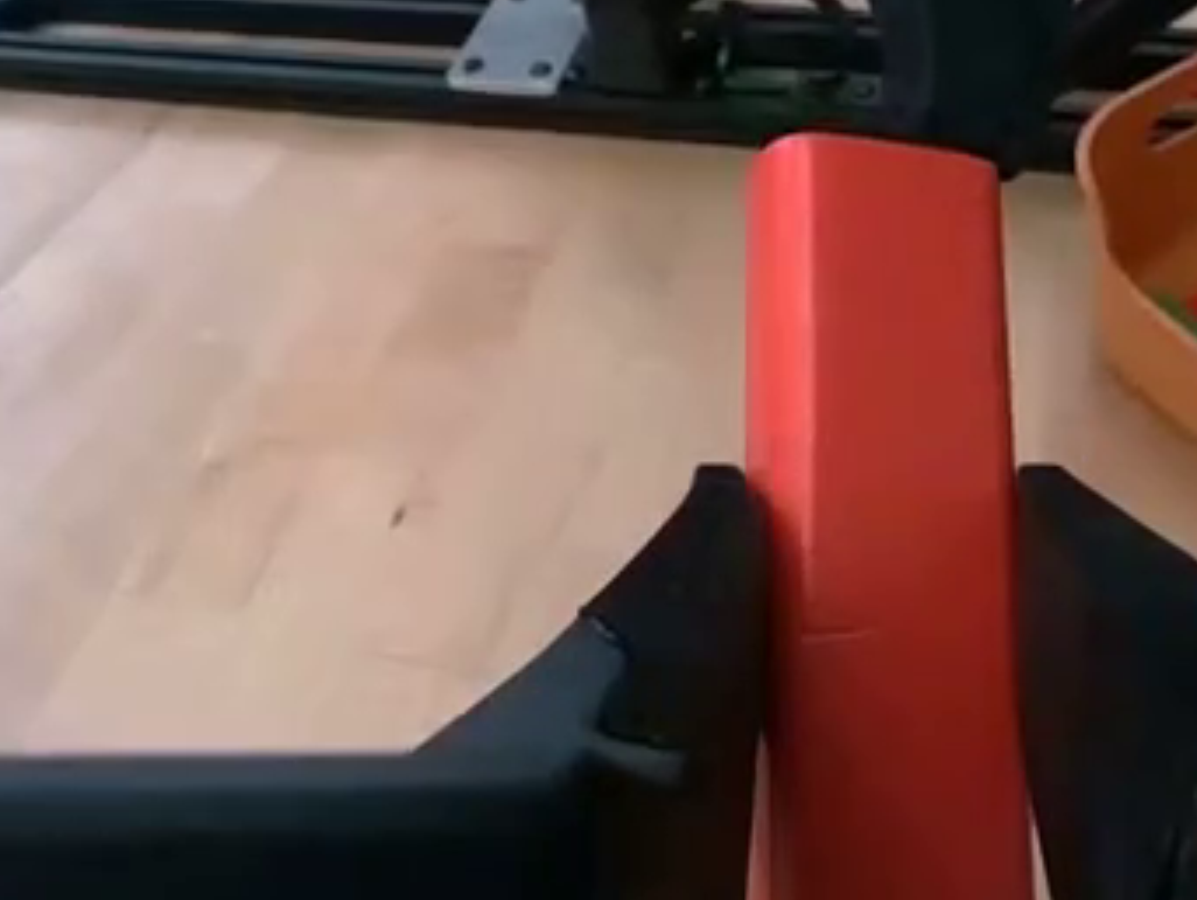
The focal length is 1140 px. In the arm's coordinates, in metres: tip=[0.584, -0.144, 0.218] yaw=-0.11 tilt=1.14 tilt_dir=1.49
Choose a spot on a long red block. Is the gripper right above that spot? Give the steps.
Long red block: pixel (880, 439)
Where the gripper would land: (859, 545)
Gap right in the picture ≈ 0.001 m
Gap up in the picture ≈ 0.000 m
Picture right, in the arm's axes = (cos(yaw), sin(yaw)) = (cos(-0.11), sin(-0.11)) = (0.994, -0.110)
Picture up, in the arm's axes = (-sin(yaw), cos(yaw)) = (0.110, 0.994)
Move = gap right · picture right + gap up · picture up = 0.001 · (0.994, -0.110) + 0.000 · (0.110, 0.994) = (0.001, 0.000) m
Target = tip + move = (0.584, -0.144) + (0.001, 0.000) = (0.585, -0.144) m
Length of the move = √(0.001² + 0.000²) = 0.001 m
Lined up (within 0.02 m)? 0.001 < 0.02, so yes
